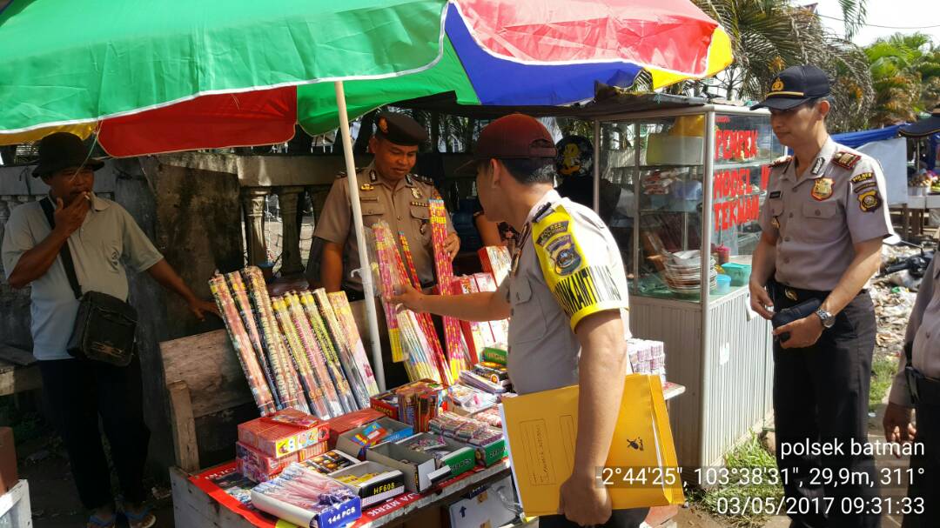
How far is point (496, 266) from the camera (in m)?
3.54
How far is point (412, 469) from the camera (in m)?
2.20
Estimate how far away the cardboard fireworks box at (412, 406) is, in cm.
259.2
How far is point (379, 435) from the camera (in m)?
2.42
